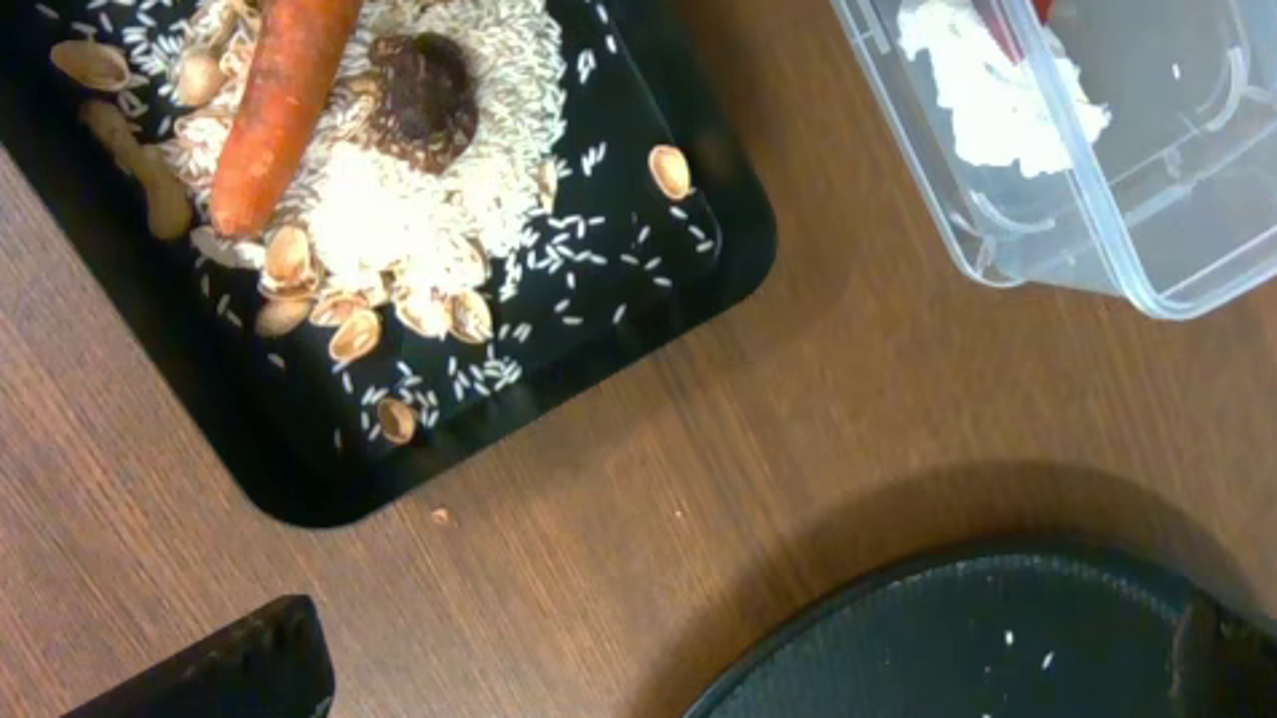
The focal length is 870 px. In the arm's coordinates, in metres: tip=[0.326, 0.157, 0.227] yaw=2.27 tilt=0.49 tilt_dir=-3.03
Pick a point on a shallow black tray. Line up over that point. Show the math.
Shallow black tray: pixel (277, 413)
Spot straight below the gripper: (578, 392)
Offset right in the image ~ -0.100 m
Offset up in the image ~ -0.006 m
Image right, in the arm's axes = (cos(yaw), sin(yaw)) = (cos(2.27), sin(2.27)) = (-0.644, 0.765)
Image up, in the arm's axes = (-sin(yaw), cos(yaw)) = (-0.765, -0.644)
Move = offset right * image right + offset up * image up = -0.100 * (-0.644, 0.765) + (-0.006) * (-0.765, -0.644) = (0.069, -0.073) m
Target = tip + move = (0.326, 0.157) + (0.069, -0.073) = (0.395, 0.084) m
Distance to move = sqrt(0.069**2 + (-0.073)**2) = 0.100 m
Lined up before the move (within 0.02 m)? 0.100 >= 0.02, so no
